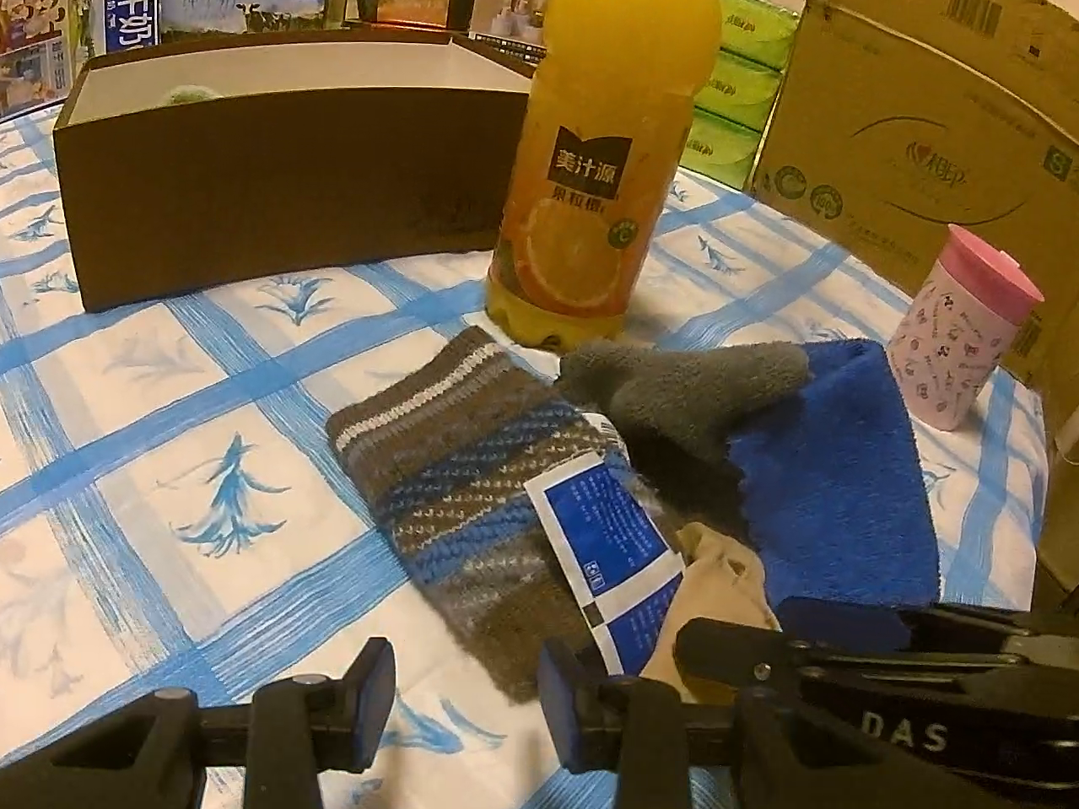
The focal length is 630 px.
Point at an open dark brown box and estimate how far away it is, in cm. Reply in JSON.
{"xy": [283, 176], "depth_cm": 30.9}
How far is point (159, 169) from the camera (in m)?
0.27
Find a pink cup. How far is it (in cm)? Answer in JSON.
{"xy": [957, 336], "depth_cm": 33.7}
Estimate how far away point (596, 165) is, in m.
0.27
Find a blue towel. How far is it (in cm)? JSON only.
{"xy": [838, 488], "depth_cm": 24.2}
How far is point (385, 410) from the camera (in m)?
0.27
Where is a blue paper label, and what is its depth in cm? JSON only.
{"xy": [607, 546], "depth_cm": 21.1}
